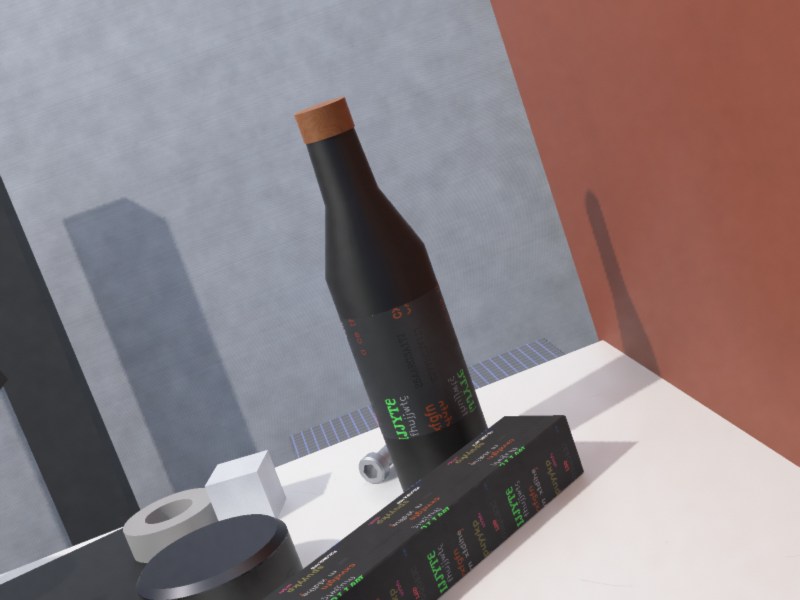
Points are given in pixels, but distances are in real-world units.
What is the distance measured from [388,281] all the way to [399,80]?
234.3 centimetres

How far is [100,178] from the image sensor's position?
9.605 ft

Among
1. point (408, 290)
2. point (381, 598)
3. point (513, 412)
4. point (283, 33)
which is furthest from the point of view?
point (283, 33)

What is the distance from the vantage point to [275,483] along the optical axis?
83.3cm

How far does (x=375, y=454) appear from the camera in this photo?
0.81 metres

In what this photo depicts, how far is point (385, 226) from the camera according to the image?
2.402ft

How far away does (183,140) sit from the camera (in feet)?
9.67

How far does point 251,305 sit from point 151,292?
22.7 centimetres

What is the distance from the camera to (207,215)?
2986mm

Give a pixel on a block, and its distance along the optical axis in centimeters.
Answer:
(246, 487), 80.9 centimeters

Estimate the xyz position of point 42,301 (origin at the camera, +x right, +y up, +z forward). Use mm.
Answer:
(-656, -3, 2433)

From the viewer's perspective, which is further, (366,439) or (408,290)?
(366,439)

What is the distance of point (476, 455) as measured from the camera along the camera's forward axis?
703 millimetres

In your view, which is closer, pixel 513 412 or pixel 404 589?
pixel 404 589

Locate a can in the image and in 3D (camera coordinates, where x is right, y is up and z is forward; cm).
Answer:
(223, 562), at (-9.0, -13.5, 68.0)

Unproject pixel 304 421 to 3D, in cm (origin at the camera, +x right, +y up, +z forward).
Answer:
(-22.4, -28.5, 311.0)

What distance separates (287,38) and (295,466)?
217.7 cm

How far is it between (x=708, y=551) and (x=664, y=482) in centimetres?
8.6

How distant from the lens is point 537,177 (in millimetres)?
3120
